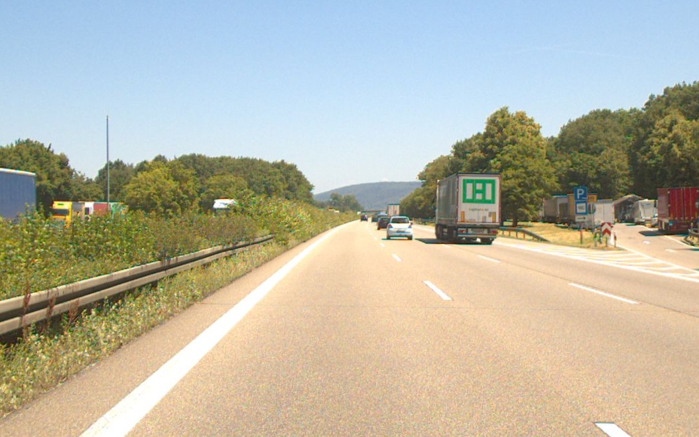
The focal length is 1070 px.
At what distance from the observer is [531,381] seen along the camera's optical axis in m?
10.0

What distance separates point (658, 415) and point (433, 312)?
9060mm

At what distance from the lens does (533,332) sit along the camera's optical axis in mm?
14346

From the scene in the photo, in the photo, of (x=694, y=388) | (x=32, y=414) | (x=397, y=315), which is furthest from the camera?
(x=397, y=315)

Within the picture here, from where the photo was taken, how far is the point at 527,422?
26.4 feet

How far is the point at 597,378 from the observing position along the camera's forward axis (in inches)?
407

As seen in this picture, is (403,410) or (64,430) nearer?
(64,430)

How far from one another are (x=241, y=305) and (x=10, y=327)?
830 centimetres

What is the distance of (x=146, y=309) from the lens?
15052 mm

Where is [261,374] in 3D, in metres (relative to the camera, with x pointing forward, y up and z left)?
(10.28, -1.42, 0.84)

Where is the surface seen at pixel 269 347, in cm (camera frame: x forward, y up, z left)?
(1254, -143, 93)

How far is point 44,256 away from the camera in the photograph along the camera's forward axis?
14142 millimetres

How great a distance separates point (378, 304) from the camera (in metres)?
18.7

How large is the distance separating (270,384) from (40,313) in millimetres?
2648

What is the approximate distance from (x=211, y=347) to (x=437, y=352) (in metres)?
2.59

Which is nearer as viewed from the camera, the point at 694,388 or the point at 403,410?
the point at 403,410

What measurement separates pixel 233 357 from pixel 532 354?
337 cm

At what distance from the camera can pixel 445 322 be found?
50.8 feet

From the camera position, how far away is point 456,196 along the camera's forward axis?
61.0m

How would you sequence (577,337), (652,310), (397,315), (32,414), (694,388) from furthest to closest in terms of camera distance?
(652,310) → (397,315) → (577,337) → (694,388) → (32,414)

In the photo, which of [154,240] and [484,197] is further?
[484,197]

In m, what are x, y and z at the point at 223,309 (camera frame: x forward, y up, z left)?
(17.41, -1.40, 2.04)

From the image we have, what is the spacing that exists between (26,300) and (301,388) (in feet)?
9.38
